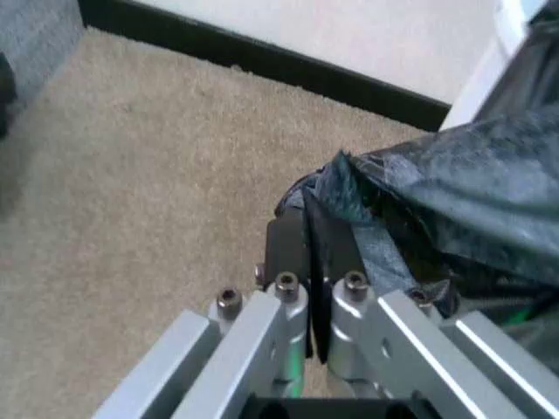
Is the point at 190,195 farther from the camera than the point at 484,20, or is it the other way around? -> the point at 484,20
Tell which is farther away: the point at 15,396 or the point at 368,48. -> the point at 368,48
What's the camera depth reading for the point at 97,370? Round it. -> 26 cm
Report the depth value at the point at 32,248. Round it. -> 30 cm
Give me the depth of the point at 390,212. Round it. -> 12 cm
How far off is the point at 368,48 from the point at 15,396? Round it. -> 56 cm
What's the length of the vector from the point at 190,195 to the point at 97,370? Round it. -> 18 cm
